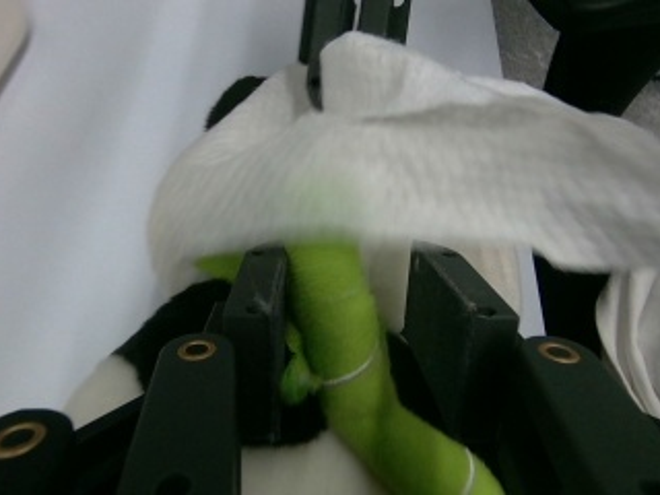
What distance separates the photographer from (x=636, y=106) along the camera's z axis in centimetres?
114.8

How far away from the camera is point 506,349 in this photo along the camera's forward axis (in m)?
0.073

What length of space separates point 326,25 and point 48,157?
0.638 ft

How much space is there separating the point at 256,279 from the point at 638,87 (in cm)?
43.5

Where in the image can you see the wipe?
(430,155)

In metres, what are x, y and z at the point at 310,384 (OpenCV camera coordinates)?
(-0.005, 0.031, 0.102)

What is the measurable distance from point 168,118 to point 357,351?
0.229 meters

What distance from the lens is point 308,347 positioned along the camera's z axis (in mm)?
98

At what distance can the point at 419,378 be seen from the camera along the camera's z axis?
9.8 centimetres

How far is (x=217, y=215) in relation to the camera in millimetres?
107

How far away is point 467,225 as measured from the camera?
0.107 metres

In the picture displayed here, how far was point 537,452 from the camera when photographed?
64 millimetres

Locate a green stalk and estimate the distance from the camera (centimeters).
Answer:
[333, 310], 9.3 centimeters

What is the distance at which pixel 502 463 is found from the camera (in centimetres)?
7.4

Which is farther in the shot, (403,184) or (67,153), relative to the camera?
(67,153)

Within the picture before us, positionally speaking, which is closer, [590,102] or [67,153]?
[67,153]

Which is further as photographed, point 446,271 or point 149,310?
point 149,310

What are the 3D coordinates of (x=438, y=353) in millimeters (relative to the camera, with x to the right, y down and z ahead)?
(20, 20, 84)

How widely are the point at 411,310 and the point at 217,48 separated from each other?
0.859 ft
